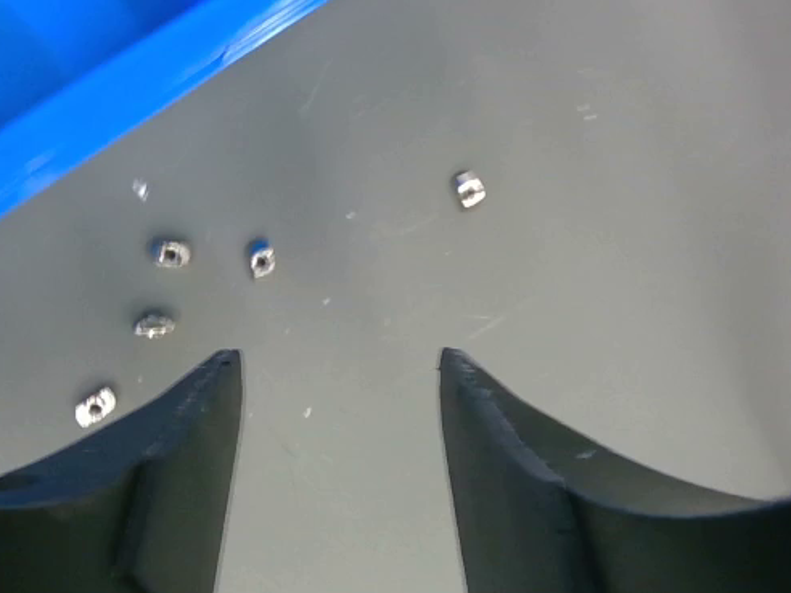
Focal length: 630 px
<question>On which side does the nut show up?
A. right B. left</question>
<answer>B. left</answer>
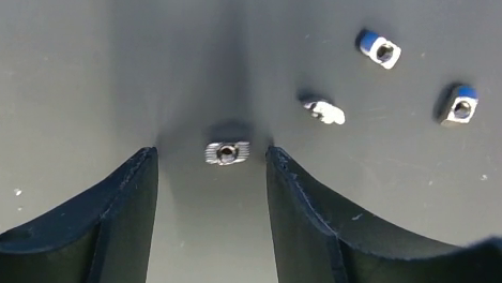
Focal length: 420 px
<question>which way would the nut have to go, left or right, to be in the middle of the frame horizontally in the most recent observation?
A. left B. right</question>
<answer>A. left</answer>
